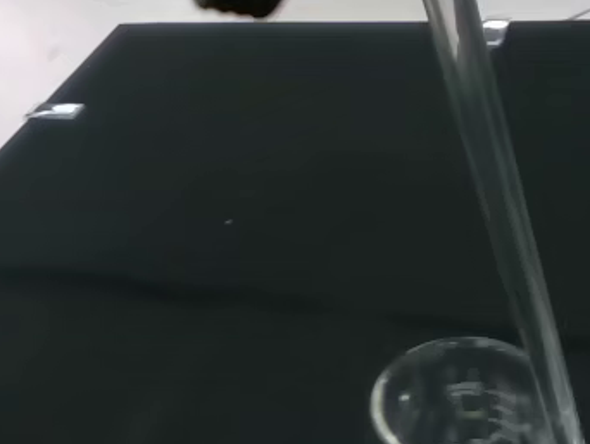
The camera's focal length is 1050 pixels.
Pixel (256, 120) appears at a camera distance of 78.0 centimetres.
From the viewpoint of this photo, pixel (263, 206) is 69.2 centimetres away.
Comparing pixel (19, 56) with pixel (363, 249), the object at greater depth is pixel (19, 56).
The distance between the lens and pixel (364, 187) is 69.1 centimetres.
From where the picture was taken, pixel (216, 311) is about 61.6 centimetres away.
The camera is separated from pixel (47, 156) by 78.9 centimetres.
